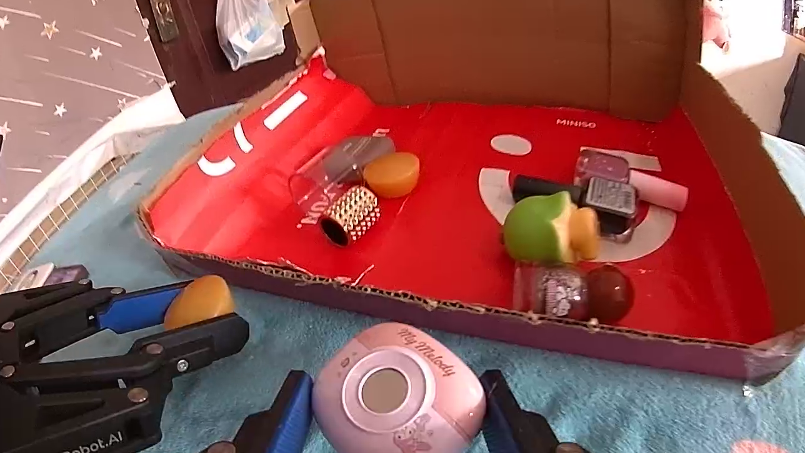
How wide must the gripper open to fit around the studded gold cylinder?

25 mm

Distance of the green toy at pixel x=543, y=227 from the lens?

164 mm

which one is more distant the red-lined tray or the pink rounded case at pixel x=397, y=405

the red-lined tray

Distance between the green toy at pixel x=543, y=227 and the red-lined tray at pixel x=692, y=269 please

98 mm

What's the camera depth reading for the studded gold cylinder?

214 mm

